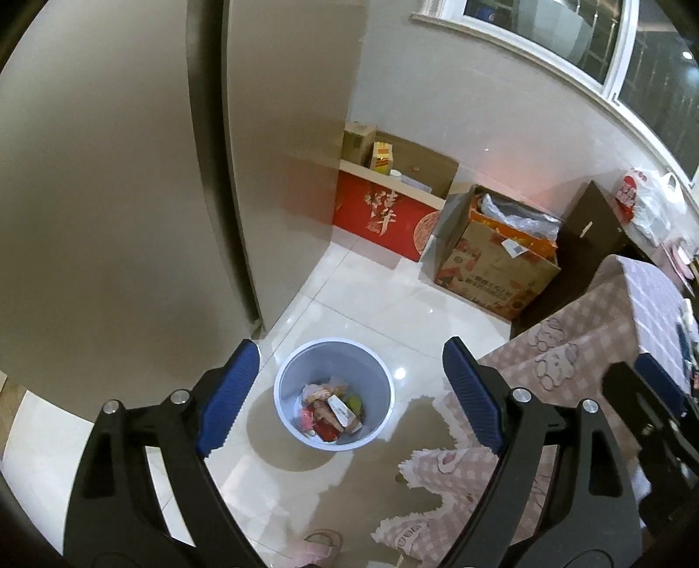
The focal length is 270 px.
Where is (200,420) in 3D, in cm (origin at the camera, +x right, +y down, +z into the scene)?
(-4.5, 4.5, 6.2)

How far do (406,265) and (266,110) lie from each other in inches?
34.06

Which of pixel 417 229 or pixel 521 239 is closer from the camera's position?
pixel 521 239

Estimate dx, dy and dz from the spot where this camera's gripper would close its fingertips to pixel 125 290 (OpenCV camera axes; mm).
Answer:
(-306, -5, 138)

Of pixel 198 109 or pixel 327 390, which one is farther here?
pixel 327 390

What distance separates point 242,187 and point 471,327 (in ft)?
3.04

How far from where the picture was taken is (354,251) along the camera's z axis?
1132 mm

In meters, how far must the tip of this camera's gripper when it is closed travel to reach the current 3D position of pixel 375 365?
0.48

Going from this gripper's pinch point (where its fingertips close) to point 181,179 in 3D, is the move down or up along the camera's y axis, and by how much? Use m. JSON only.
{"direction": "up", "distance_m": 0.154}

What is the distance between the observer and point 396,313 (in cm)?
97.0

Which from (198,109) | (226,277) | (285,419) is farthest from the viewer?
(226,277)

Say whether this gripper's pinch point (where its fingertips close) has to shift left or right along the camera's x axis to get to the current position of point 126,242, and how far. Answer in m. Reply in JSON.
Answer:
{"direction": "left", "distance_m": 0.279}

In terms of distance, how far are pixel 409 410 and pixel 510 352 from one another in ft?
1.43

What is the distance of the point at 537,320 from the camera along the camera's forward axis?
83.2 centimetres

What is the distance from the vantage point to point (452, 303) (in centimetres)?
103.0

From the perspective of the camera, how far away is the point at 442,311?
1.00 m

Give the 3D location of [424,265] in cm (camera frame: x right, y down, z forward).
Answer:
(31.4, -1.6, 113.9)

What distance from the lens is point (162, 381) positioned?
1.330 feet

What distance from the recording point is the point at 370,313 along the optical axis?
0.95 m

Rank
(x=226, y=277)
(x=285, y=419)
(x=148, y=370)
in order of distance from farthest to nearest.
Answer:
(x=226, y=277), (x=285, y=419), (x=148, y=370)

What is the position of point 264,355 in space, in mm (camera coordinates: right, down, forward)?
(-275, 273, 790)

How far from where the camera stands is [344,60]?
50.7cm

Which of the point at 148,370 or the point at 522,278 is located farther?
the point at 522,278

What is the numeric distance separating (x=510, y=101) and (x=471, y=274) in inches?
26.91

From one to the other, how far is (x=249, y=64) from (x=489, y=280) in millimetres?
991

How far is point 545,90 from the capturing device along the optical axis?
606 mm

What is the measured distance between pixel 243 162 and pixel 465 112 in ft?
2.79
